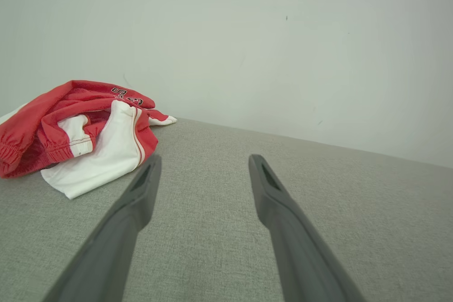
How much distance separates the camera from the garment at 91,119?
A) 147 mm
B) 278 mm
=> B
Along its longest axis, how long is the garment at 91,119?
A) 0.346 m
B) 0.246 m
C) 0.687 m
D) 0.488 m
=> B
